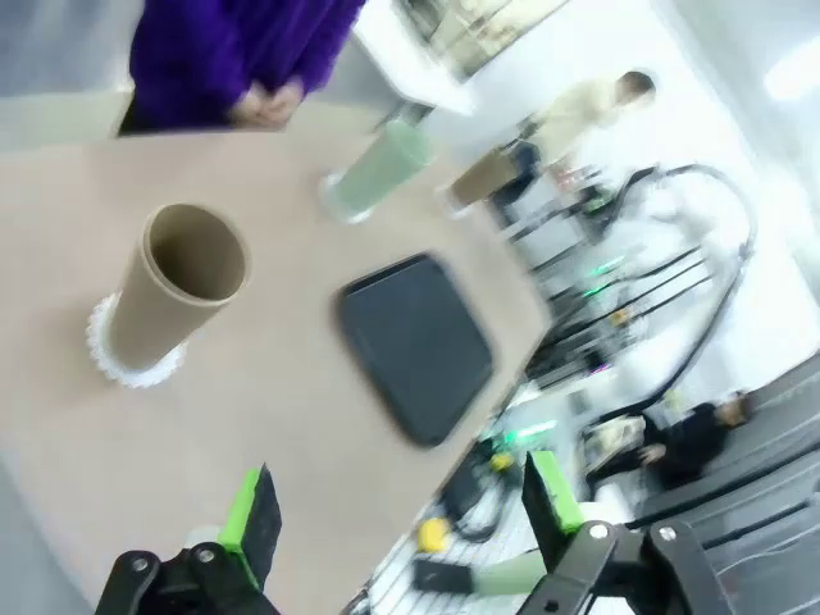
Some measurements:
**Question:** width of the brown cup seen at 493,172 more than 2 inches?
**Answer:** Yes.

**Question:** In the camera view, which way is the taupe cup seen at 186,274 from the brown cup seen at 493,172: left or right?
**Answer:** Left.

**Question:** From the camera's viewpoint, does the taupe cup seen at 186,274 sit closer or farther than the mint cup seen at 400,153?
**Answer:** Closer.

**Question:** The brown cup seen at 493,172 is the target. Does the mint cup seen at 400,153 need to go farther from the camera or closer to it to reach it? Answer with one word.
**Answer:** Farther.

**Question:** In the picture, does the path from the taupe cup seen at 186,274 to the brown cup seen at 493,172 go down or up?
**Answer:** Up.

